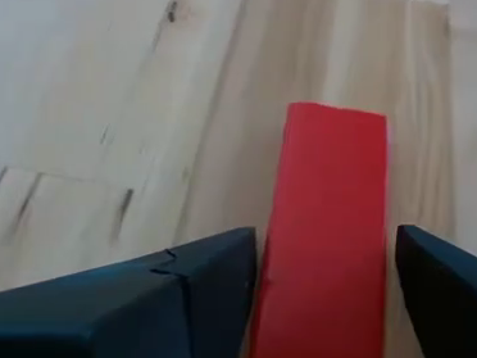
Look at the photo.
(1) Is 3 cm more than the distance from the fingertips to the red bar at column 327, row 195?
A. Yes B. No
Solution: A. Yes
